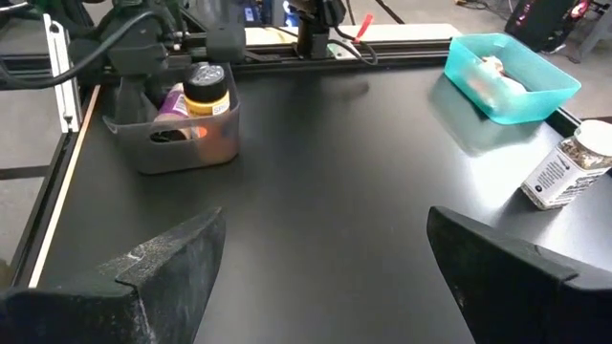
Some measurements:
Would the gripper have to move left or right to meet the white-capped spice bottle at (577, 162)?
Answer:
right
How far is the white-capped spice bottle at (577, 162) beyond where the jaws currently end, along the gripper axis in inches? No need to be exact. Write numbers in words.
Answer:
nine inches
